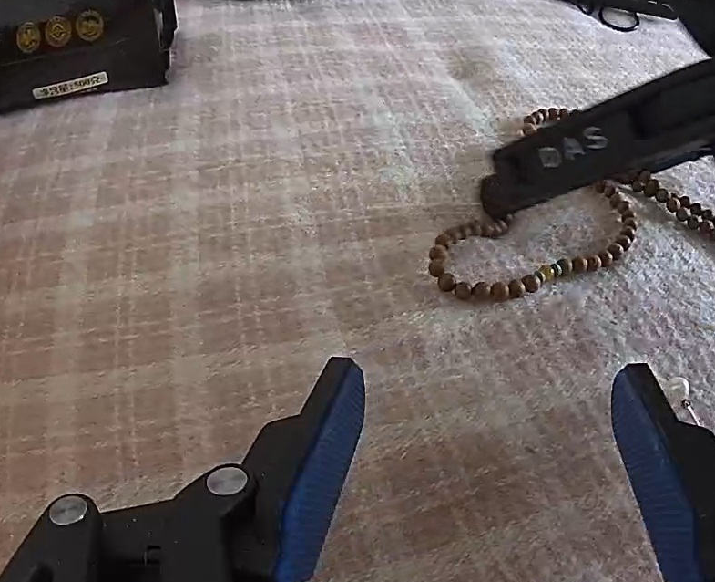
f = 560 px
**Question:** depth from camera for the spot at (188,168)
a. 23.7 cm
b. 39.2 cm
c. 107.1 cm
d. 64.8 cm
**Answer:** a.

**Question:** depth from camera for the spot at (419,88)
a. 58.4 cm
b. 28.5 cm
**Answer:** b.

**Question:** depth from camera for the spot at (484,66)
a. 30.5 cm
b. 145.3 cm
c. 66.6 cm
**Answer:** a.

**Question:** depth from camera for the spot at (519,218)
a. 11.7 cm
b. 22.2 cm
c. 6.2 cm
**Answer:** b.

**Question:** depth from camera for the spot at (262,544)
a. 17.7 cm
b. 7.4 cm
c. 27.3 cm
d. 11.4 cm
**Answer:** b.

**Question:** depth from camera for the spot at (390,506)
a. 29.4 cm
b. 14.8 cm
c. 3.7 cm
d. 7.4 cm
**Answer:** b.

